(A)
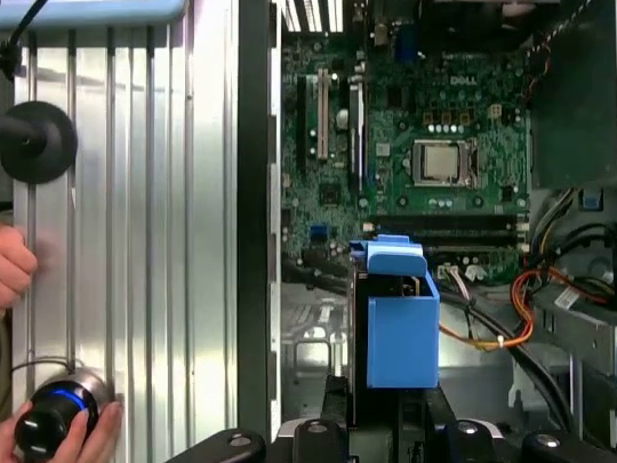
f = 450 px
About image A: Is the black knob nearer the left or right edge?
Left
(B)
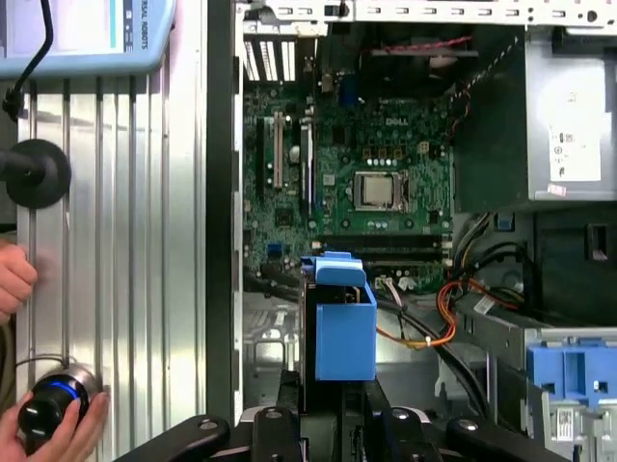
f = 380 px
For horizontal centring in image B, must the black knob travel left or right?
Right
